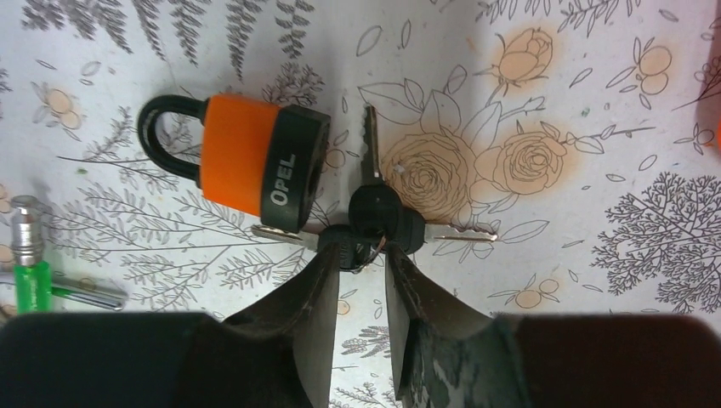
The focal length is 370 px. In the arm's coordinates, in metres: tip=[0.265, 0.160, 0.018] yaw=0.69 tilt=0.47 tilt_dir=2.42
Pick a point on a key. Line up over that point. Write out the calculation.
Key: at (374, 206)
Spot straight below the gripper: (363, 244)
Error right in the image ≈ 0.004 m
Error up in the image ≈ 0.017 m
Image right, in the arm's axes = (cos(yaw), sin(yaw)) = (cos(0.69), sin(0.69)) = (0.771, 0.637)
Image up, in the arm's axes = (-sin(yaw), cos(yaw)) = (-0.637, 0.771)
Move = error right × image right + error up × image up = 0.004 × (0.771, 0.637) + 0.017 × (-0.637, 0.771) = (-0.008, 0.016) m
New position = tip + move = (0.265, 0.160) + (-0.008, 0.016) = (0.257, 0.176) m
Distance to move = √((-0.008)² + 0.016²) = 0.018 m
Lined up already (within 0.02 m)? 0.018 < 0.02, so yes
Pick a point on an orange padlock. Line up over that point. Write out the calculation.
Orange padlock: at (256, 174)
Spot straight below the gripper: (363, 244)
Error right in the image ≈ -0.037 m
Error up in the image ≈ 0.036 m
Image right, in the arm's axes = (cos(yaw), sin(yaw)) = (cos(0.69), sin(0.69)) = (0.771, 0.637)
Image up, in the arm's axes = (-sin(yaw), cos(yaw)) = (-0.637, 0.771)
Move = error right × image right + error up × image up = -0.037 × (0.771, 0.637) + 0.036 × (-0.637, 0.771) = (-0.051, 0.004) m
New position = tip + move = (0.265, 0.160) + (-0.051, 0.004) = (0.214, 0.164) m
Distance to move = √((-0.051)² + 0.004²) = 0.051 m
Lined up already (within 0.02 m)? 0.051 ≥ 0.02, so no
